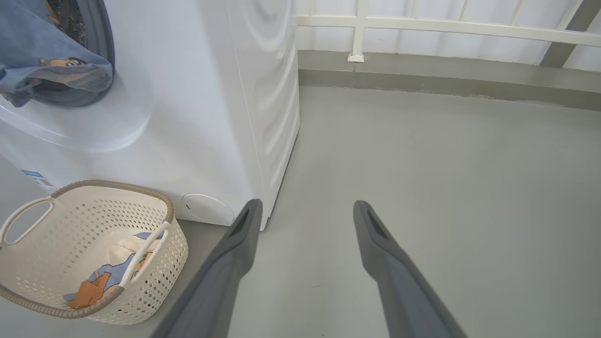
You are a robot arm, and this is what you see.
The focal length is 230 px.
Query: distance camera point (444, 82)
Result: 89.6 cm.
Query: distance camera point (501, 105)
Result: 85.4 cm.
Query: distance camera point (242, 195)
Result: 39.4 cm.
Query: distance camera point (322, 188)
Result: 58.2 cm.
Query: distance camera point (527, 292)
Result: 38.0 cm.
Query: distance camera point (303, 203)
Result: 54.8 cm.
